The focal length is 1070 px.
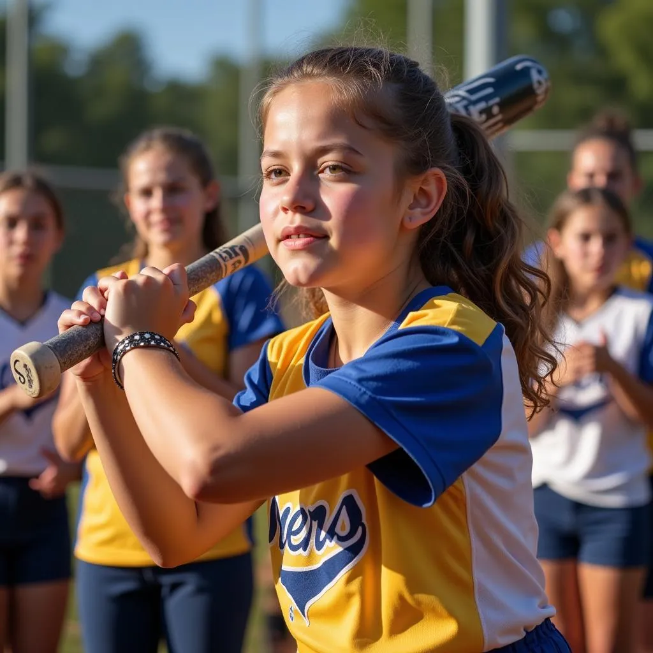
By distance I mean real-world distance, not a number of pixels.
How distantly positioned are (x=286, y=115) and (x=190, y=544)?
2.69 ft

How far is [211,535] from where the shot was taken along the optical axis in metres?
2.07

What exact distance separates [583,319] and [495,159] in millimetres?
2155

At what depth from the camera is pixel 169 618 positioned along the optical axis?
313 cm

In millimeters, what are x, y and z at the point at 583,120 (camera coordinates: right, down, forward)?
(5130, -4113, 21391)

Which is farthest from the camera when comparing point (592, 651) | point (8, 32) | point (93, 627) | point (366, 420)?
point (8, 32)

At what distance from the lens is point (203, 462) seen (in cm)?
159

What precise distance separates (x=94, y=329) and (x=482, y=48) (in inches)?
102

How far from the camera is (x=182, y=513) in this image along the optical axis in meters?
2.01

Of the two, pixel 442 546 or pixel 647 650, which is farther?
pixel 647 650

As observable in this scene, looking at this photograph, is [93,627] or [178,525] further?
[93,627]

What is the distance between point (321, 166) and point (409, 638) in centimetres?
80

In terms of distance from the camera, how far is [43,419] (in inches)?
157

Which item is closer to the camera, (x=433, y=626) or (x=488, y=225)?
(x=433, y=626)

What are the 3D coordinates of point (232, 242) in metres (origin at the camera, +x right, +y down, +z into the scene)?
(-0.22, -0.19, 2.49)

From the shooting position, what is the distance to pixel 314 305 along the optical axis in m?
2.42

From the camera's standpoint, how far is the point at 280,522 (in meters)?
2.02

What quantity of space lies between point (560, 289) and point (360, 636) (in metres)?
2.40

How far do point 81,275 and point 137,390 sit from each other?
35.0ft

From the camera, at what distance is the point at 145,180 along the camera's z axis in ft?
11.6

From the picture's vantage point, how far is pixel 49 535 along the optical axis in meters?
3.90

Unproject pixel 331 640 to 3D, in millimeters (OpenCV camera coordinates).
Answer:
(8, 540, 1846)

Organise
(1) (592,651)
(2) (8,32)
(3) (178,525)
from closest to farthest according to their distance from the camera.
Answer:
(3) (178,525), (1) (592,651), (2) (8,32)
